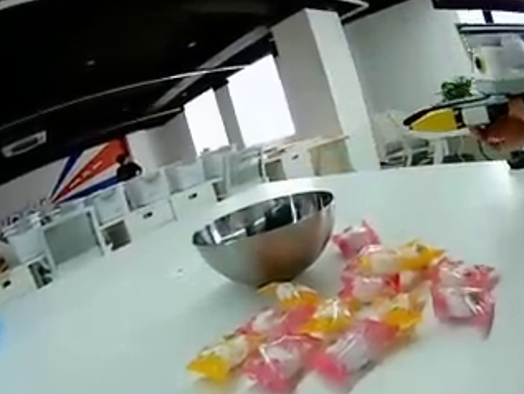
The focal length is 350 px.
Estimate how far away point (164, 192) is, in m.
2.535
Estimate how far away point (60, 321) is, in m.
0.550
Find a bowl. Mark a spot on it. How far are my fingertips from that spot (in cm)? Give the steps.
Where the fingertips would meet: at (289, 378), depth ~ 12.4 cm
Bowl: at (266, 242), depth ~ 37.8 cm
Ahead = object depth - fingertip depth = 37.8 - 12.4 = 25.4 cm
Right of the fingertips ~ -2.9 cm
Down from the fingertips ~ -5.2 cm
Distance = sqrt(ahead**2 + right**2 + down**2) = sqrt(25.4**2 + (-2.9)**2 + (-5.2)**2) = 26.1 cm
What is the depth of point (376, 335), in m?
0.267
